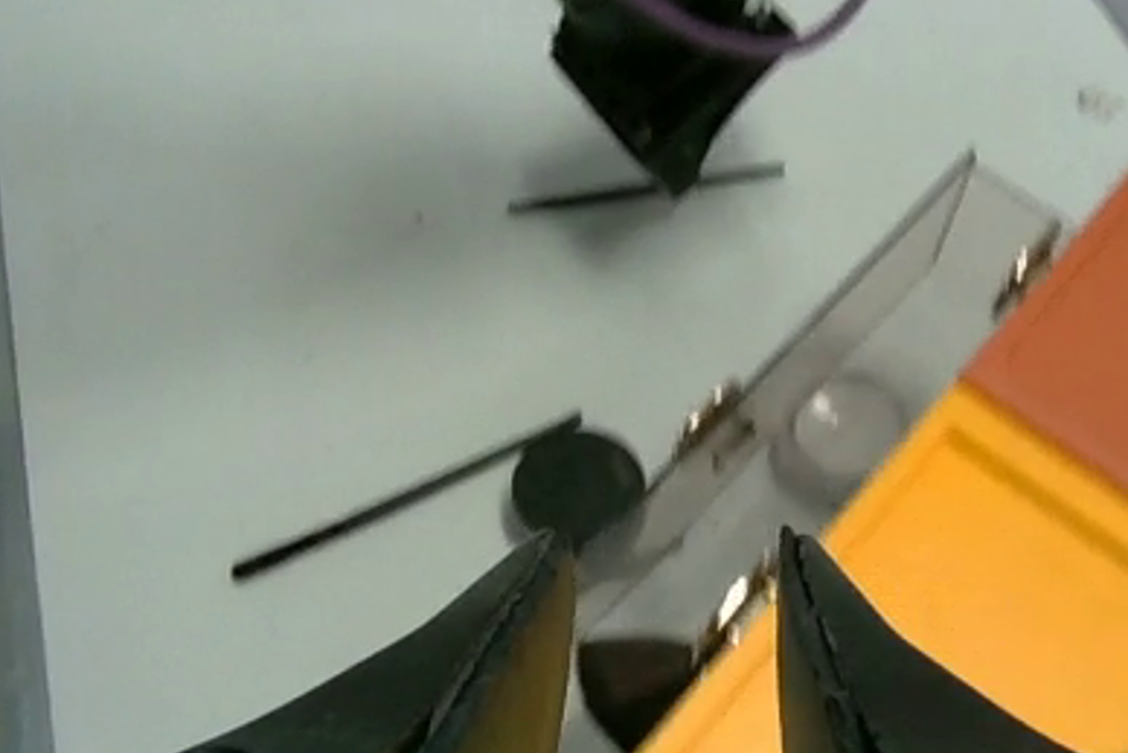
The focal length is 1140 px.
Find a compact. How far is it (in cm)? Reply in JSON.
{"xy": [577, 478], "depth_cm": 52.9}
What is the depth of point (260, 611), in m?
0.506
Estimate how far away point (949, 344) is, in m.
0.628
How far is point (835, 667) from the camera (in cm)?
9.8
